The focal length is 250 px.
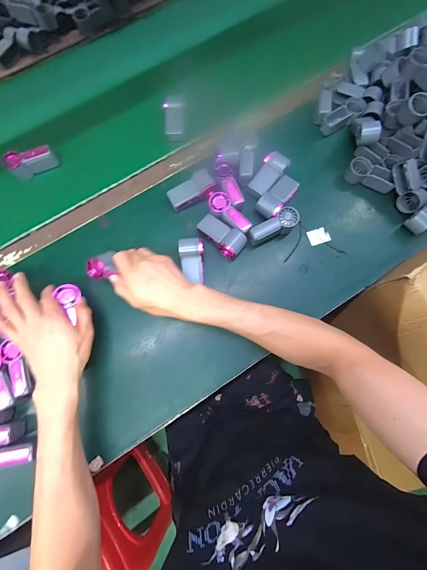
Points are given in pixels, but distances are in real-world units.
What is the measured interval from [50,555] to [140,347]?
0.271m

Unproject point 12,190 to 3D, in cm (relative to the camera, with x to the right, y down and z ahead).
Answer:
(-46.3, -21.7, 58.5)

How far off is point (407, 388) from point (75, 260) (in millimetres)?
539

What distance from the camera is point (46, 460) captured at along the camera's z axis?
0.339 meters

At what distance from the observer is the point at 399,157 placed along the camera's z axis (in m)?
0.485

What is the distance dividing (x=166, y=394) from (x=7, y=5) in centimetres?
94.1

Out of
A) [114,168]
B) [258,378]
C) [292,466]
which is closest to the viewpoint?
[292,466]

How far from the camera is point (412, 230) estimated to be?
1.595 ft

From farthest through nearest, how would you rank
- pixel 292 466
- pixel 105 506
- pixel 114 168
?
pixel 105 506
pixel 114 168
pixel 292 466

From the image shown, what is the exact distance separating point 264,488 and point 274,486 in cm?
1.7

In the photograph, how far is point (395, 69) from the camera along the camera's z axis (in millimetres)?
496

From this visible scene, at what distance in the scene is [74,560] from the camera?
1.011 ft

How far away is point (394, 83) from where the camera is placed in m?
0.497

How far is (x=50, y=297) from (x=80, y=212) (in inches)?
7.56

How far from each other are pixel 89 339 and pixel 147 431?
184 millimetres

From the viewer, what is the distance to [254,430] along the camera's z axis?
1.617ft

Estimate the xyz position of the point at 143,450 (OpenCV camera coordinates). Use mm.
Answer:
(-269, 632, 970)

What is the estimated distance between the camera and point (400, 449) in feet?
0.825

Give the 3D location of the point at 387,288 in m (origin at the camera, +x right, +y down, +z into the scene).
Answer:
(0.301, 0.006, 0.439)

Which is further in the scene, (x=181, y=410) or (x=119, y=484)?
(x=119, y=484)

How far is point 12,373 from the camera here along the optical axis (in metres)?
0.406

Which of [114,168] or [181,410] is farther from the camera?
[114,168]

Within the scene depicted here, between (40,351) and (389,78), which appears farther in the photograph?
(389,78)
